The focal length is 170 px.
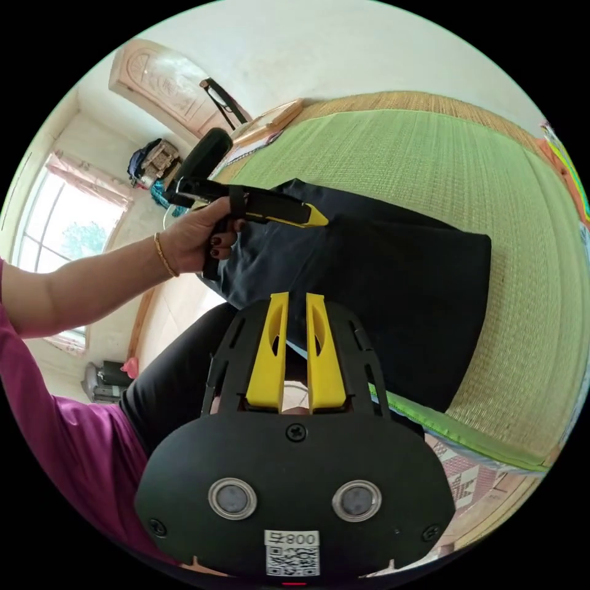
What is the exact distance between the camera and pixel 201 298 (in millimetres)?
2148

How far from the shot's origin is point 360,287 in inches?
12.73

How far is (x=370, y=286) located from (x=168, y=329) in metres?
3.265

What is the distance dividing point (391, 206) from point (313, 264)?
0.234 metres

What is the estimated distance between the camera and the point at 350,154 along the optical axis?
47.4 centimetres

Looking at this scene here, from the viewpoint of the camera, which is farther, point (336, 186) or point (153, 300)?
point (153, 300)

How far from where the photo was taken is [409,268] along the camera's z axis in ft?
0.929

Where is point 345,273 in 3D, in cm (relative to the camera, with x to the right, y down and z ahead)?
(9.7, -5.6, 34.8)

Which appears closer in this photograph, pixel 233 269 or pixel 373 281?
pixel 373 281

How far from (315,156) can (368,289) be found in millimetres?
624

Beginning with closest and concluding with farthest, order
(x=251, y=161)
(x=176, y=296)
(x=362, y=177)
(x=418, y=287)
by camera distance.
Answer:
1. (x=418, y=287)
2. (x=362, y=177)
3. (x=251, y=161)
4. (x=176, y=296)

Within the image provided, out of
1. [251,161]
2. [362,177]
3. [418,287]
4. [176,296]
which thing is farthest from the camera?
[176,296]

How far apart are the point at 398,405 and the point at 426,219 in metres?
0.375

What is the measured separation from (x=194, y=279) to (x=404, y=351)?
284.0cm

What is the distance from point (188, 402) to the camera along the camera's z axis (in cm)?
33.6

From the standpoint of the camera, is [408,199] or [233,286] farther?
[233,286]

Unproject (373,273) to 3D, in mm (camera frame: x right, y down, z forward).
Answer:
(147, -54, 318)

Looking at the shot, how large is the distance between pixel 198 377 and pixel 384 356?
43.3cm

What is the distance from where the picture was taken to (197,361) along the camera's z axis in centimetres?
39.6

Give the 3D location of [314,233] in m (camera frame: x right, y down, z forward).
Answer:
(0.041, -0.173, 0.425)

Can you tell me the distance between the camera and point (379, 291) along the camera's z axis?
303mm

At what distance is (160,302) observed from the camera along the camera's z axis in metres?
3.045

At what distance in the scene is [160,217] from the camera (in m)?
3.036
